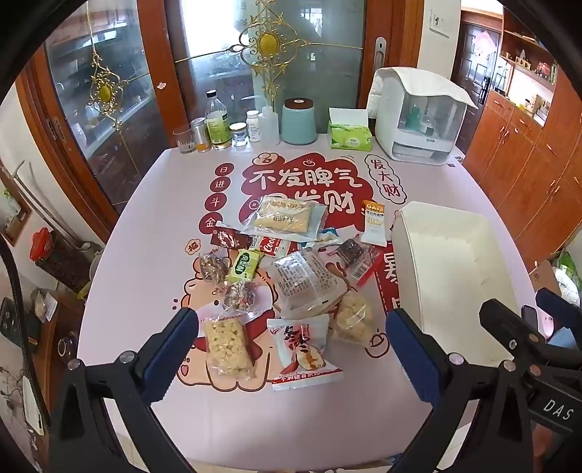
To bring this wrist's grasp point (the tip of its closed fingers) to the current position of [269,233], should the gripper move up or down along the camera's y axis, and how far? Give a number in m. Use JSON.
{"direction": "up", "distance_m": 0.059}

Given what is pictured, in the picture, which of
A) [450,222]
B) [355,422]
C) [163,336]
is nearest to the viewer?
[163,336]

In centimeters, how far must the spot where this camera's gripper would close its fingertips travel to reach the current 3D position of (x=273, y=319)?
19.8

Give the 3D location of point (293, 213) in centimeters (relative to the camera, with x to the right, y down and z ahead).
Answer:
(0.8, -6.2, 42.0)

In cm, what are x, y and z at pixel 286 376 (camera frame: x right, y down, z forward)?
(-0.4, 16.7, 25.3)

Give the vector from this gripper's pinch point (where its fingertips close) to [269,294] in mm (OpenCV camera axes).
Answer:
(-33, 46, 238)

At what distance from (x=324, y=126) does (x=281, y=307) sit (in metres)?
0.657

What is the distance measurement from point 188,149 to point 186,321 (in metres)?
0.727

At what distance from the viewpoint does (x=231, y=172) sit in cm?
57.1

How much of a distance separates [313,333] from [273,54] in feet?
2.382

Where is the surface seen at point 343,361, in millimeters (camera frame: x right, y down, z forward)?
(81, 174, 300)

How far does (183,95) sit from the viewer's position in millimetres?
564

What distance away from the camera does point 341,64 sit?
517 mm

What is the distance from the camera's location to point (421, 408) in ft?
0.780

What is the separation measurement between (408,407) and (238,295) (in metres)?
0.328

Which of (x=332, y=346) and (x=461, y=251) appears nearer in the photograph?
(x=332, y=346)

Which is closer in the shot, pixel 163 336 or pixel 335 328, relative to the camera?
pixel 163 336

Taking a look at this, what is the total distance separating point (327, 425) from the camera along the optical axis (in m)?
0.242

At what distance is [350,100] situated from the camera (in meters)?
0.627

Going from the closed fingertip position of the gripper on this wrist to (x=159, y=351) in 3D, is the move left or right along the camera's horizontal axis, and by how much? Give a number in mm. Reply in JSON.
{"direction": "left", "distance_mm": 50}

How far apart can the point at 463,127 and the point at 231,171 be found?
3.095m

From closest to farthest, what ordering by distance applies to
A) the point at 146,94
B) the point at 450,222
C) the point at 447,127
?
the point at 450,222
the point at 447,127
the point at 146,94

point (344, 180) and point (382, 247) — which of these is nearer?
point (382, 247)

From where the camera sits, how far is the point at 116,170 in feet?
3.823

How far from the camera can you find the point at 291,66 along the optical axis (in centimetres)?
52.7

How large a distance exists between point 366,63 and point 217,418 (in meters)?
0.938

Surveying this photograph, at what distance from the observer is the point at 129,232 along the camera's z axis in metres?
0.460
